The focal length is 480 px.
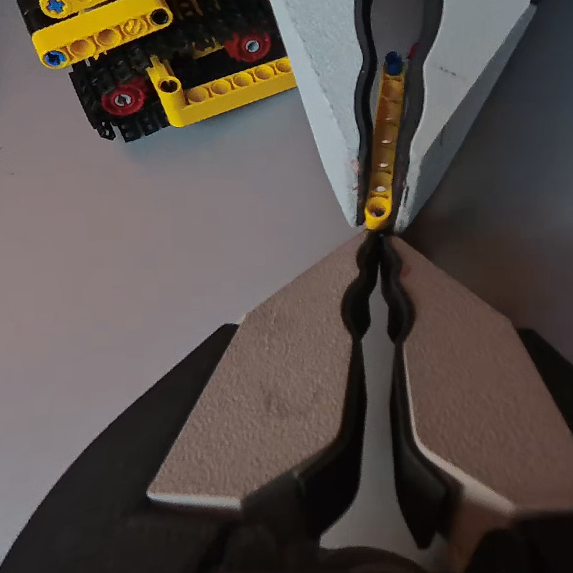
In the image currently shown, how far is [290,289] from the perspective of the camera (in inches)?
4.22

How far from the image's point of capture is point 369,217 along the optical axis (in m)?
0.13

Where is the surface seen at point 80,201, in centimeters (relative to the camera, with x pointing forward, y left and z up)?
(18.4, 6.7, 3.0)

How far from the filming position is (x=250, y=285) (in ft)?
0.54

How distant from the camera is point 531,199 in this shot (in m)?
0.15

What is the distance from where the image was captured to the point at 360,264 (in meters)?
0.12

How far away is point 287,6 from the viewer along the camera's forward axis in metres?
0.11

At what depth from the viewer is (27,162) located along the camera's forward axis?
0.19 meters

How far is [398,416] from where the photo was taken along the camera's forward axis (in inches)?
3.02

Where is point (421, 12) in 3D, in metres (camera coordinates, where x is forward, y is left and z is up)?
(0.182, -0.055, 0.109)

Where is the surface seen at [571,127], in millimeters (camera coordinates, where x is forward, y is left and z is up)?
(159, -105, 59)

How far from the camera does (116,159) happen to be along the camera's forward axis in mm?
186
